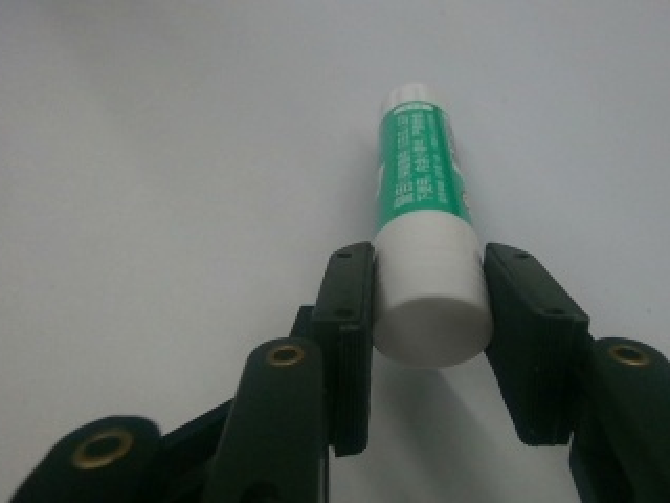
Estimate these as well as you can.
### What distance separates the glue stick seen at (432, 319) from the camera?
0.080 metres

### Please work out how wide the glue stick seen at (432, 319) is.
0.019 metres

